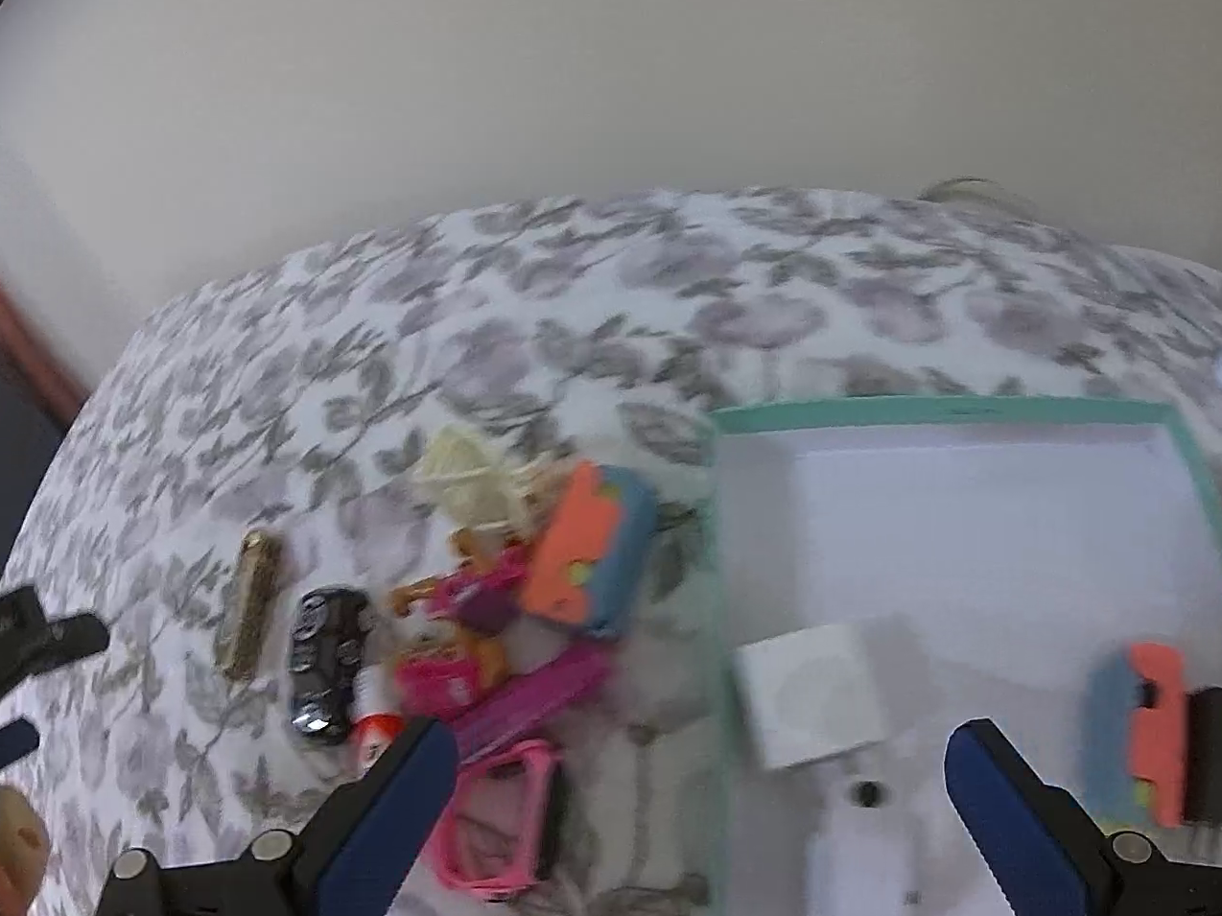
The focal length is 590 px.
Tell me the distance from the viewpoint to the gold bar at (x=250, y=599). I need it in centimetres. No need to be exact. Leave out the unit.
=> 24
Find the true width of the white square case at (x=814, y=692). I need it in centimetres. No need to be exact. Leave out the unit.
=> 4
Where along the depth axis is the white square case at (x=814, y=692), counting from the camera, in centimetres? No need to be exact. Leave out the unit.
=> 18
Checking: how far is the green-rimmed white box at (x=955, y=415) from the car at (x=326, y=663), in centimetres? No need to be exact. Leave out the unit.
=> 29
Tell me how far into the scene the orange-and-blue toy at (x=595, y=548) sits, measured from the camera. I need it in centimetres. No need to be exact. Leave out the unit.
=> 23
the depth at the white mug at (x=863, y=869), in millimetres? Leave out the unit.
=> 162
